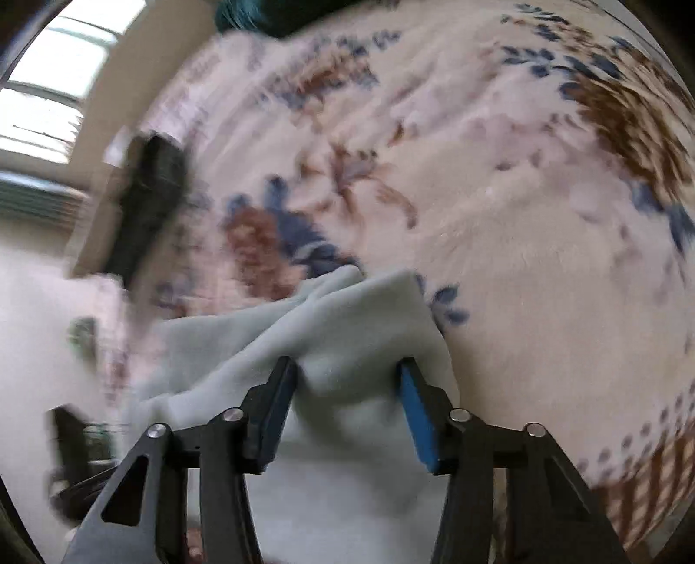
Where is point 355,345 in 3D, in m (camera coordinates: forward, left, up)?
(0.122, -0.003, -0.025)

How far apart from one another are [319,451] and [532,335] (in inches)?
5.73

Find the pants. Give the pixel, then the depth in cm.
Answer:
[356,329], 12.4 cm

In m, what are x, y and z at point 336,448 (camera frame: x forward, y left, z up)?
(0.126, 0.007, -0.085)

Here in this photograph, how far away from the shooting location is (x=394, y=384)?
0.407ft

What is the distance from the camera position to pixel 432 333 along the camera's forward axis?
131 millimetres

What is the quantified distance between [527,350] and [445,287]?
69mm

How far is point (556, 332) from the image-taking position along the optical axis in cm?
12.7

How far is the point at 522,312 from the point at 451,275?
0.176 ft

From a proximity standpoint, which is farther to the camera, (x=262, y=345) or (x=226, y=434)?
(x=262, y=345)

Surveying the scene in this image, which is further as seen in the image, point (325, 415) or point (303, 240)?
point (303, 240)

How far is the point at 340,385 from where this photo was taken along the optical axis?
0.12m

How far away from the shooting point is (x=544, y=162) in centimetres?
13.5

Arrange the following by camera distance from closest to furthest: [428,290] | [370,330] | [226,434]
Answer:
[226,434], [370,330], [428,290]

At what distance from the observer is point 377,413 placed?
12.2 centimetres

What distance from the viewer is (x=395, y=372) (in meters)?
0.12

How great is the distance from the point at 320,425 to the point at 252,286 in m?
0.16

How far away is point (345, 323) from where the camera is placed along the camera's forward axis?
0.407 feet
